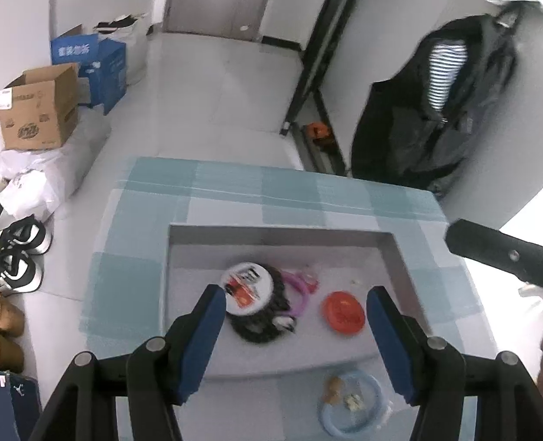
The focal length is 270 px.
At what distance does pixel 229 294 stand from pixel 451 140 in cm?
43.2

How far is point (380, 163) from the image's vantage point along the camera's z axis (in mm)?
473

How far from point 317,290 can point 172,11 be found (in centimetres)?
245.5

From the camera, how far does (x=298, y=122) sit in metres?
1.188

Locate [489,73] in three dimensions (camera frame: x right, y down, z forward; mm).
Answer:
(350, -248, 278)

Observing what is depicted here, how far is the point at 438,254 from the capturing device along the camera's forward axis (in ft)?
0.978

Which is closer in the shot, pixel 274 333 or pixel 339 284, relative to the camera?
pixel 274 333

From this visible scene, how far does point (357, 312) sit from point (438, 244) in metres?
0.183

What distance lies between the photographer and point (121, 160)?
814mm

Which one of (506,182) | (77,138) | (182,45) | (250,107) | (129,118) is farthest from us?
(182,45)

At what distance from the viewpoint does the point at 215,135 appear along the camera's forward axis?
1.003 metres

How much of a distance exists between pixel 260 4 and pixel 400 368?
95.00 inches

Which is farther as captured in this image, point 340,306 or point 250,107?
point 250,107

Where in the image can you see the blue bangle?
(350, 406)

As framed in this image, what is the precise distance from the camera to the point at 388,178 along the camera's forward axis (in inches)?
18.56

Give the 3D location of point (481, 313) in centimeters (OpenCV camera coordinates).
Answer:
(26.9, 12.0, 25.0)

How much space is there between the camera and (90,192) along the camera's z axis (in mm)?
707

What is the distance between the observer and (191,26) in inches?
69.09
